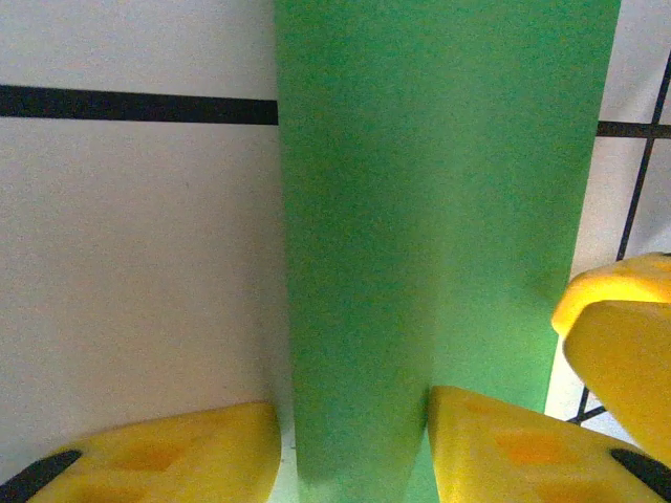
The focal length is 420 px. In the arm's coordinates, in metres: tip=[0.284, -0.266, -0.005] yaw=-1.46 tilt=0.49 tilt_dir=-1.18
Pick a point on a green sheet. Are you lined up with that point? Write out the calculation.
Green sheet: pixel (438, 119)
Going straight down, the gripper lands at: (339, 404)
Error right in the picture ≈ 0.016 m
Error up in the picture ≈ 0.062 m
Picture right, in the arm's axes = (cos(yaw), sin(yaw)) = (cos(-1.46), sin(-1.46)) = (0.111, -0.994)
Picture up, in the arm's axes = (-sin(yaw), cos(yaw)) = (0.994, 0.111)
Move = error right × picture right + error up × picture up = 0.016 × (0.111, -0.994) + 0.062 × (0.994, 0.111) = (0.063, -0.009) m
Target = tip + move = (0.284, -0.266) + (0.063, -0.009) = (0.347, -0.275) m
Length of the move = √(0.063² + (-0.009)²) = 0.064 m
Lined up (within 0.02 m)? 0.064 ≥ 0.02, so no
